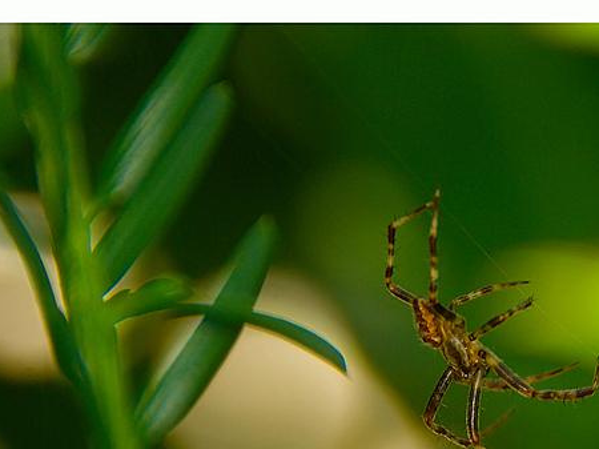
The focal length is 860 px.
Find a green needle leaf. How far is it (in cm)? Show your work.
Location: (208, 339)
Endpoints: (149, 440), (272, 221)
Apparent size = √((272 − 149)² + (440 − 221)²) = 251 px
Real size ≈ 2.1 cm
Distance from the camera = focal length × real size ÷ apparent size = 860 × 2.1 ÷ 251 = 7.2 cm
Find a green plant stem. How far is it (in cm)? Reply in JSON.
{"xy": [93, 323], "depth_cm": 6.5}
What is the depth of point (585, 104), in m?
0.099
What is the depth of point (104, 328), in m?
0.066
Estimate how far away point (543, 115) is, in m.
0.100
